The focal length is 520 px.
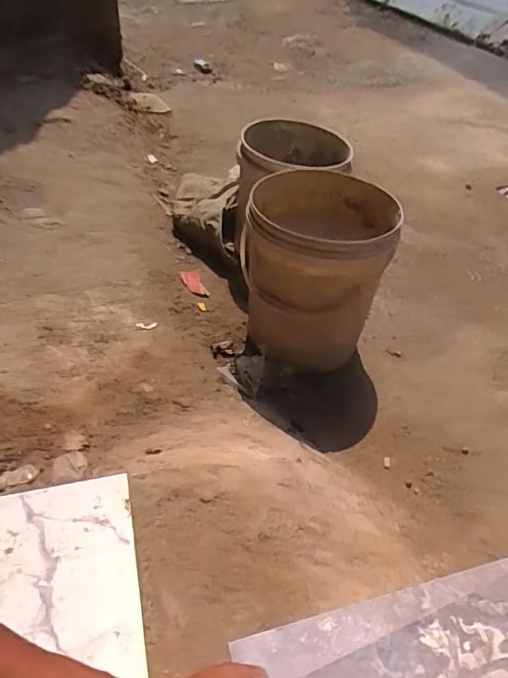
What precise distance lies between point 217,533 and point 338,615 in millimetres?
196

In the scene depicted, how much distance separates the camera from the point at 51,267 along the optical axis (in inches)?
49.08

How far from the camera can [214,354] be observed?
1221 millimetres

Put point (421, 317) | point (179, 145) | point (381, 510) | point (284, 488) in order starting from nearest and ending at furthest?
point (284, 488)
point (381, 510)
point (421, 317)
point (179, 145)

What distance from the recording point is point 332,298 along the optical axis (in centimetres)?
109.0

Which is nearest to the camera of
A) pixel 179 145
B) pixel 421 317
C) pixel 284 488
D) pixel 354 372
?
pixel 284 488

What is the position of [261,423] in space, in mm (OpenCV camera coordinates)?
(16, 172, 1062)

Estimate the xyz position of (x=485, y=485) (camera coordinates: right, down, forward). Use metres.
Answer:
(0.458, 0.290, 1.029)

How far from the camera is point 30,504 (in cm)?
67.6

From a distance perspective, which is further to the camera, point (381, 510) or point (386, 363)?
point (386, 363)

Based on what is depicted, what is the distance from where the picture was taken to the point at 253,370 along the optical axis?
118.7 centimetres

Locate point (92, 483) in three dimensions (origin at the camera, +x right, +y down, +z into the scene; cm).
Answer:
(-22.1, 19.6, 70.9)

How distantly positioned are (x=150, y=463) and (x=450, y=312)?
0.967 meters

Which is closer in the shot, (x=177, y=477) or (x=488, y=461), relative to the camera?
(x=177, y=477)

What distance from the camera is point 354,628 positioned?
1.959ft

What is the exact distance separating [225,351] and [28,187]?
770 millimetres

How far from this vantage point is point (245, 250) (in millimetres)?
1143

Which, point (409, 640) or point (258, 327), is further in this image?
point (258, 327)

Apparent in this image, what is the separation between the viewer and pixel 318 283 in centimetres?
106.4

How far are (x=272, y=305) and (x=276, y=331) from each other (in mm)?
69

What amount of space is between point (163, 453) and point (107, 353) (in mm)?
314

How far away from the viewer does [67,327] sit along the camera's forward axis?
1086 millimetres

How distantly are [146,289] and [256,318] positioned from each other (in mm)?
321
